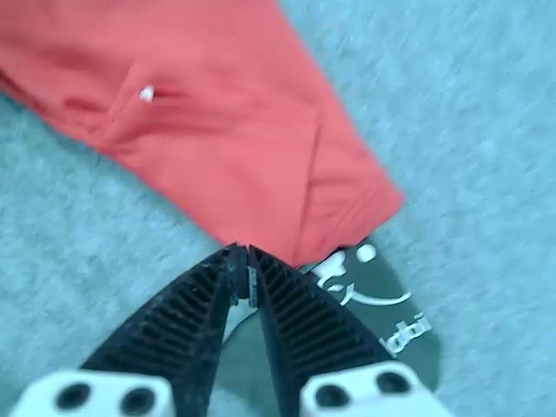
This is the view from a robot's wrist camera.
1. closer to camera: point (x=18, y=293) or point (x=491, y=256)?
It's point (x=18, y=293).
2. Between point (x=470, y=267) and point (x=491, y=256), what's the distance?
Just about 2.0 cm.
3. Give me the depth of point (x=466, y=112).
Approximately 28.8 cm.
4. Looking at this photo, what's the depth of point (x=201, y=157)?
It's about 24.4 cm away.
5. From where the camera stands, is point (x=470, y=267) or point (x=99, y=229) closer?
I'd say point (x=99, y=229).
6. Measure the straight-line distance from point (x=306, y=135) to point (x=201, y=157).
roughly 7.0 cm
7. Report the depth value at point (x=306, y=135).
Estimated at 25.8 cm.
